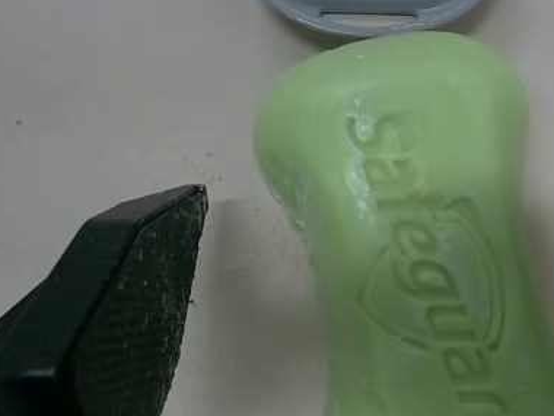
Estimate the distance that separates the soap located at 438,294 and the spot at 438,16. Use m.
Around 0.054 metres, point to point.

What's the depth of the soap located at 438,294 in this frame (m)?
0.078 metres.

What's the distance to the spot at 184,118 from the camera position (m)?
The spot at 184,118 sits about 0.111 metres away.

